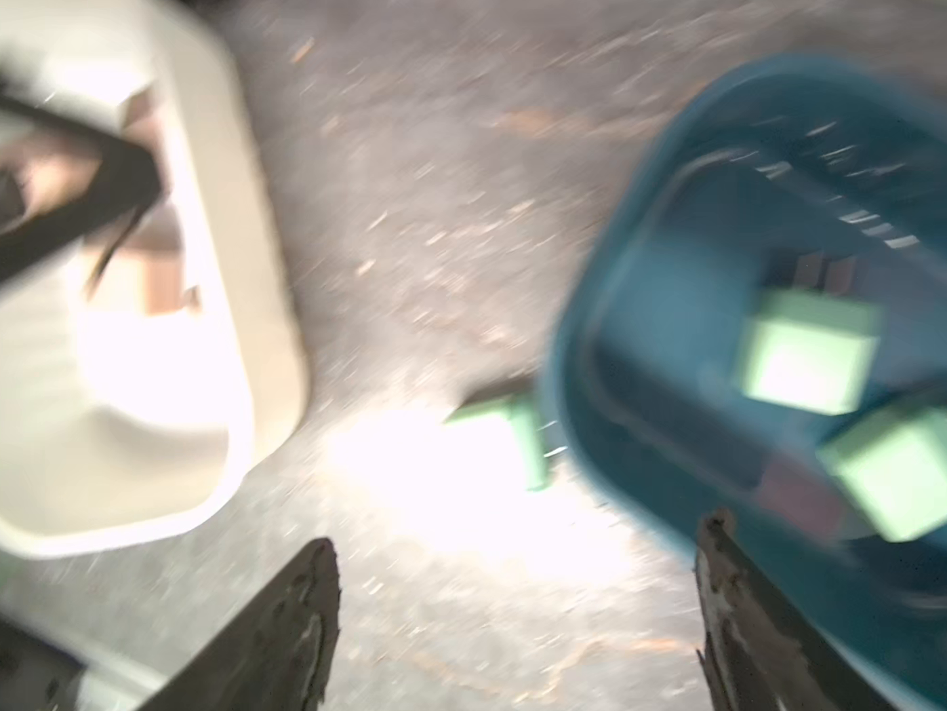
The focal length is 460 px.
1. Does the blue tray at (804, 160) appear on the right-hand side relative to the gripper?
yes
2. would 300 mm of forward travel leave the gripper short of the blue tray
no
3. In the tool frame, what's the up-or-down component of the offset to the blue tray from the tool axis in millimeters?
56 mm up
